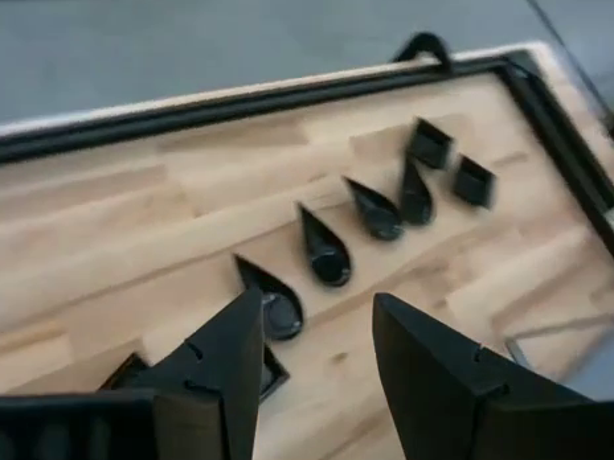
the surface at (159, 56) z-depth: 148.2 centimeters
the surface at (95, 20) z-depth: 144.1 centimeters
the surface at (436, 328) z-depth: 8.5 centimeters
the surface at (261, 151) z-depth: 47.2 centimeters
